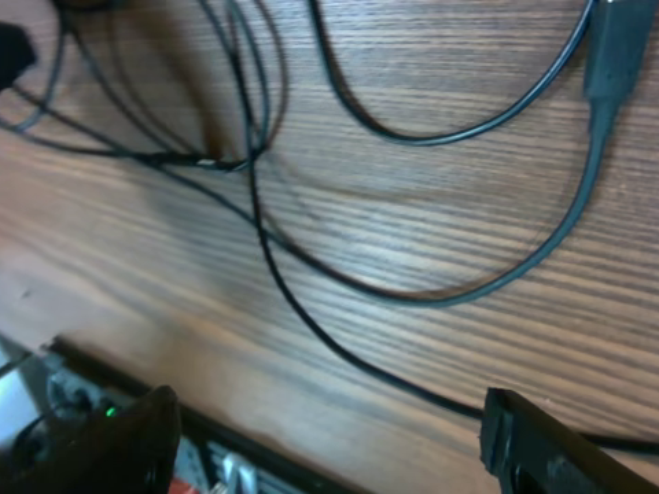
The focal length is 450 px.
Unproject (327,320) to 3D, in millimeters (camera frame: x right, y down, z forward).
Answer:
(-1, 40, 243)

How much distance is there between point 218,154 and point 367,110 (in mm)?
90

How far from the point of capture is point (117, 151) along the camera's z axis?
273mm

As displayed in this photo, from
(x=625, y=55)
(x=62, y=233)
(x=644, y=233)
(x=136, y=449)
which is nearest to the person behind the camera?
(x=136, y=449)

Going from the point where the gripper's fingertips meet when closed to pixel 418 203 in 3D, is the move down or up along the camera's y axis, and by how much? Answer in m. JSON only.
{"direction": "up", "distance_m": 0.052}

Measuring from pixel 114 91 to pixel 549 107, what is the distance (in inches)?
8.79

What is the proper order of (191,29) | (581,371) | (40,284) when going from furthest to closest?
(40,284)
(191,29)
(581,371)

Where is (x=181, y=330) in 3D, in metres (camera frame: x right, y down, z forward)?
(-0.109, 0.061, 0.331)

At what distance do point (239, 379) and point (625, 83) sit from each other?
28.4 cm

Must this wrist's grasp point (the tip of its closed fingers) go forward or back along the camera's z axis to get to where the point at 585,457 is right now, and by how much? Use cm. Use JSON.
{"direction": "back", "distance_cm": 3.2}

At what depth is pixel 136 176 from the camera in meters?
0.274

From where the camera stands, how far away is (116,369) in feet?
1.425

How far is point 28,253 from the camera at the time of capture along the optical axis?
416 mm

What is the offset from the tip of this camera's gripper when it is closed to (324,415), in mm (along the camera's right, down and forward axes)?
(-5, 73, 190)

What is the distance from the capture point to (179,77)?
219 mm

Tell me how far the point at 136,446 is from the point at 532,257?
143 millimetres

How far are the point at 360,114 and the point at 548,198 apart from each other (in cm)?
7.7

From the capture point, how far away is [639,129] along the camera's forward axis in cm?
13.2

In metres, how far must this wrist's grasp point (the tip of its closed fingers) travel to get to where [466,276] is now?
0.109

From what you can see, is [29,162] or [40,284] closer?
[29,162]

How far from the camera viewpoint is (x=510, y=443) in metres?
0.083

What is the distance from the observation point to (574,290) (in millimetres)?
165

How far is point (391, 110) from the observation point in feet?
0.558

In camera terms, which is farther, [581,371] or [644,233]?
[581,371]

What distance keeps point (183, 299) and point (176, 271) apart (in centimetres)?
2.3

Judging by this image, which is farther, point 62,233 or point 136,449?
point 62,233

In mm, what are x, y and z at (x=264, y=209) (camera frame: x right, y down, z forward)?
(-33, -19, 230)
